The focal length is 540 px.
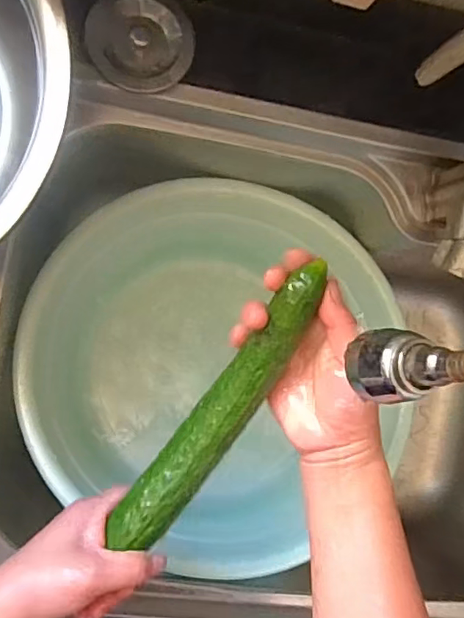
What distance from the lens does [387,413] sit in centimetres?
55.5

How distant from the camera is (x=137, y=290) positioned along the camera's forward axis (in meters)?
0.592

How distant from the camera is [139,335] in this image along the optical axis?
60.2 cm

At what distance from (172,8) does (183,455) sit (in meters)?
0.343

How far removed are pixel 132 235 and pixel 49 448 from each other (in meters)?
0.230

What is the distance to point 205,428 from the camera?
35.9 centimetres

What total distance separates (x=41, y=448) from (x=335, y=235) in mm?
357

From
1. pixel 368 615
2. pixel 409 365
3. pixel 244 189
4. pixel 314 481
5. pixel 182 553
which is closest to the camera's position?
pixel 409 365

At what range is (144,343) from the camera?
60.5 cm

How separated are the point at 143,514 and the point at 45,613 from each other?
81 millimetres

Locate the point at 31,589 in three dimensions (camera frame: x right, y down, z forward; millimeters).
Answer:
(-120, 168, 314)

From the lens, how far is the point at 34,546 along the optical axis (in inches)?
13.32

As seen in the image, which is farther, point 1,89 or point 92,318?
point 92,318

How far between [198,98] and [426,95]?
0.668 feet

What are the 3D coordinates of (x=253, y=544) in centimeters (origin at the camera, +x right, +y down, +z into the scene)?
(2.0, 22.1, 50.5)

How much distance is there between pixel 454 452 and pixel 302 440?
1.303 feet

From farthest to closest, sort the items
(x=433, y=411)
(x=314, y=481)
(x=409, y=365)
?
(x=433, y=411) → (x=314, y=481) → (x=409, y=365)

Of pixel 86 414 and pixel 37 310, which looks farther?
pixel 86 414

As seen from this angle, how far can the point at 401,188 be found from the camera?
491mm

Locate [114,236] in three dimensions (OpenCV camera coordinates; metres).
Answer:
(-0.121, -0.074, 0.557)

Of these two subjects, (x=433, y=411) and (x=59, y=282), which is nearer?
(x=59, y=282)

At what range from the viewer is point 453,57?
0.443 metres

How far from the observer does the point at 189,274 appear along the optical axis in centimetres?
60.6
